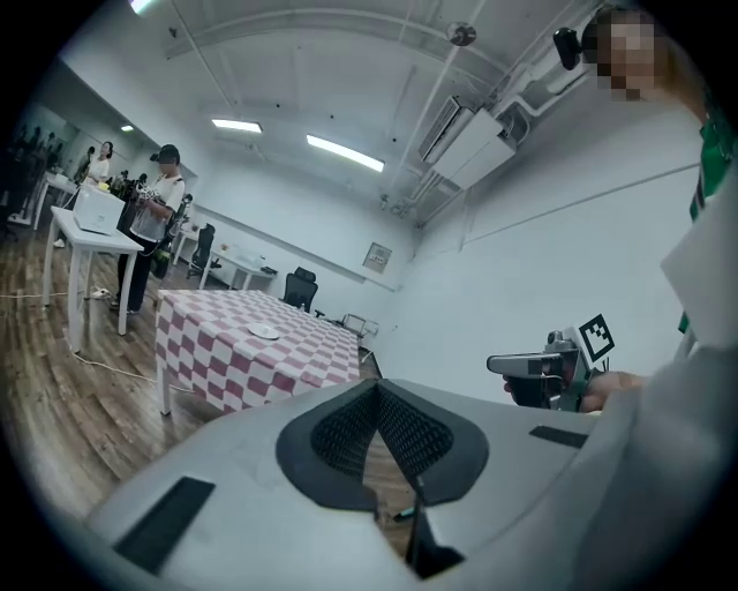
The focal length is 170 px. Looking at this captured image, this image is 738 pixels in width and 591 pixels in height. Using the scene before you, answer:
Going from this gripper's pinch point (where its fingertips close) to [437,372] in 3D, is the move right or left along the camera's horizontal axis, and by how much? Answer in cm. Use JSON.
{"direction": "right", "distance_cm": 56.7}

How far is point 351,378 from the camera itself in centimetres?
72.6

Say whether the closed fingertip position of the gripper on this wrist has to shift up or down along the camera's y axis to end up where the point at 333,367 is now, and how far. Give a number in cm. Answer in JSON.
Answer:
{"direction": "down", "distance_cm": 27.6}

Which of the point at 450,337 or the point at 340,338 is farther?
the point at 450,337

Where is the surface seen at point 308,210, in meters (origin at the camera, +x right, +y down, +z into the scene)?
(-1.365, -1.786, 3.313)

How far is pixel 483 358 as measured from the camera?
1.06 meters

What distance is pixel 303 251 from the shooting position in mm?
3384

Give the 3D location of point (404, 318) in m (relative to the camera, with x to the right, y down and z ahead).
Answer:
(0.479, 0.348, 2.725)

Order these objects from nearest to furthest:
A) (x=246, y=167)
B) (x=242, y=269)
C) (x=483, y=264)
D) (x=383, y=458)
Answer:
(x=383, y=458), (x=483, y=264), (x=242, y=269), (x=246, y=167)

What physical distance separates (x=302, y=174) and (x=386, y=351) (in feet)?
13.17

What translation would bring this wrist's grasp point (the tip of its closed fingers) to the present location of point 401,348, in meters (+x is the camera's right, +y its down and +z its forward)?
(0.380, 0.667, 2.239)

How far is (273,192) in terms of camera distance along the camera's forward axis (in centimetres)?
314.9

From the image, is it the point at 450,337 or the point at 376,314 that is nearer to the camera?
the point at 450,337

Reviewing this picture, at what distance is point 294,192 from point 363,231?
174.3 centimetres

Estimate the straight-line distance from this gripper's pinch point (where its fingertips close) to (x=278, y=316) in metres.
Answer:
1.15

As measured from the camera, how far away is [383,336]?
3.25 m

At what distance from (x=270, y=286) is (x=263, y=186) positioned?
88.53 inches

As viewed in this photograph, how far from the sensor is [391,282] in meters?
3.67

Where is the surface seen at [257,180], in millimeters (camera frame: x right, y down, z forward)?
(-2588, -2577, 3055)

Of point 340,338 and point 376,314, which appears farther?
point 376,314

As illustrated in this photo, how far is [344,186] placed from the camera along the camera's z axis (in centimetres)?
339.3

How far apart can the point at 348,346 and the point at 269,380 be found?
0.64 metres

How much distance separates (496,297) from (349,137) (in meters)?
3.06

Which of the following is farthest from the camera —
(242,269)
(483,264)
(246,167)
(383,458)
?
(246,167)

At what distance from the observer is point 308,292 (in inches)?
100.48

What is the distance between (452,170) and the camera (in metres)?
1.67

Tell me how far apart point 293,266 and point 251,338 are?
308.1cm
